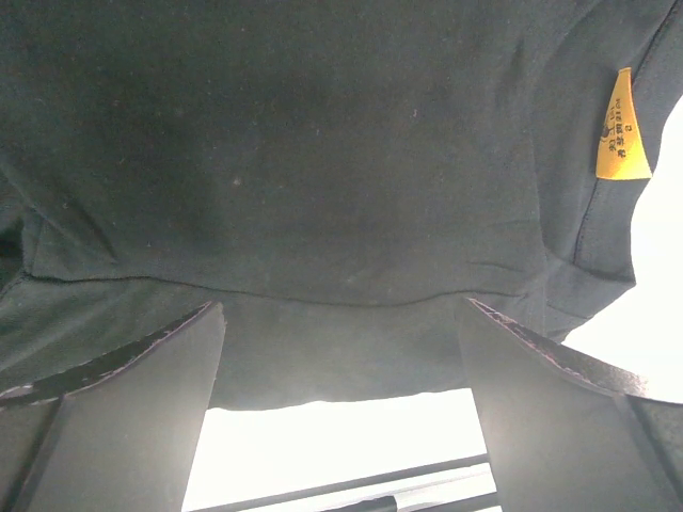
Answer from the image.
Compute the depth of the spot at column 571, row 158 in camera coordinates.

About 19.2 cm

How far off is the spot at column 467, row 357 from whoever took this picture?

About 13.9 cm

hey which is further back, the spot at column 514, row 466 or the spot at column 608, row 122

The spot at column 608, row 122

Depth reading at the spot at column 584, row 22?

About 16.4 cm

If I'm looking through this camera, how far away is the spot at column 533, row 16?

About 15.7 cm

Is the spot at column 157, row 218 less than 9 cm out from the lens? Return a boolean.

False

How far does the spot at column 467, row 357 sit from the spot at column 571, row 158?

About 11.6 cm

